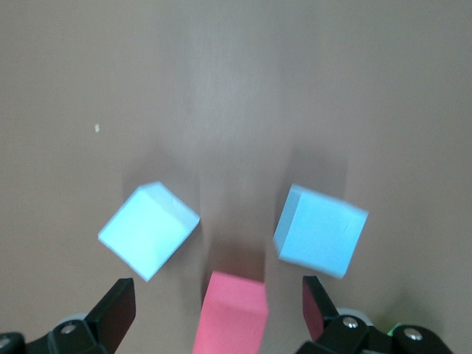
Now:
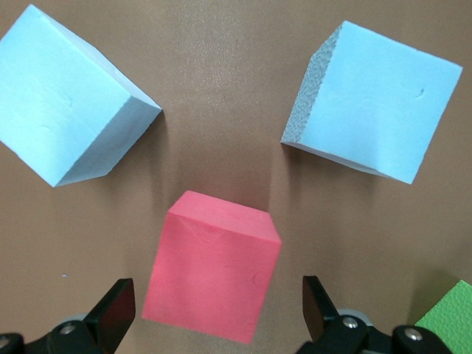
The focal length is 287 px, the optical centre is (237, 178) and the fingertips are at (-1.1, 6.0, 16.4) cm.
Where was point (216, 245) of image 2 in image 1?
[233, 313]
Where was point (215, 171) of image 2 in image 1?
[232, 253]
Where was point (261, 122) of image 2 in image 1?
[261, 223]
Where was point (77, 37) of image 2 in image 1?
[160, 190]
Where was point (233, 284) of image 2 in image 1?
[242, 336]
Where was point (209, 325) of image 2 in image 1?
out of view
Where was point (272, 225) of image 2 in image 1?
[265, 295]
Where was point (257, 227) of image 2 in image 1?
[255, 300]
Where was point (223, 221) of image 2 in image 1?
[236, 299]
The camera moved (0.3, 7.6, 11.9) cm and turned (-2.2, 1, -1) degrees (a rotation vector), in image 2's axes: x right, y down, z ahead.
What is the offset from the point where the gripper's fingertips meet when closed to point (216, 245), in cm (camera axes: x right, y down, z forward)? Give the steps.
In image 1: (233, 313)
Lens distortion: small
Without the rotation = (233, 313) rotated by (2.2, -1, 1) degrees = (226, 300)
Disparity in y = 300 − 245 = 55 px
Pixels from centre = 300 − 178 = 122 px
Depth = (focal length × move down − pixels from centre × move ahead) ÷ disparity = (287 × 7.6 − 122 × 11.9) ÷ 55 = (2181.2 − 1451.8) ÷ 55 = 729.4 ÷ 55 = 13.3 cm
Right of the camera = (x − centre x) × depth ÷ focal length = (216 − 237) × 13.3 ÷ 287 = -1.0 cm
Down from the camera = (y − centre y) × depth ÷ focal length = (245 − 178) × 13.3 ÷ 287 = 3.1 cm
Offset = (right, down, depth) − fingertips = (-1.0, 3.1, 13.3) − (-1.1, 6.0, 16.4) = (0.1, -2.9, -3.1) cm
Between the fingers? no
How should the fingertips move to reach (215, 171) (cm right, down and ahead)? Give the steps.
In image 1: (232, 253)
Lens distortion: small
Without the rotation = (232, 253) rotated by (2.2, -1, 1) degrees = (226, 241)
Disparity in y = 241 − 171 = 70 px
Pixels from centre = 241 − 178 = 63 px
Depth = (focal length × move down − pixels from centre × move ahead) ÷ disparity = (287 × 7.6 − 63 × 11.9) ÷ 70 = (2181.2 − 749.7) ÷ 70 = 1431.5 ÷ 70 = 20.4 cm
Right of the camera = (x − centre x) × depth ÷ focal length = (215 − 237) × 20.4 ÷ 287 = -1.6 cm
Down from the camera = (y − centre y) × depth ÷ focal length = (171 − 178) × 20.4 ÷ 287 = -0.5 cm
Offset = (right, down, depth) − fingertips = (-1.6, -0.5, 20.4) − (-1.1, 6.0, 16.4) = (-0.5, -6.5, 4.0) cm
Between the fingers? no
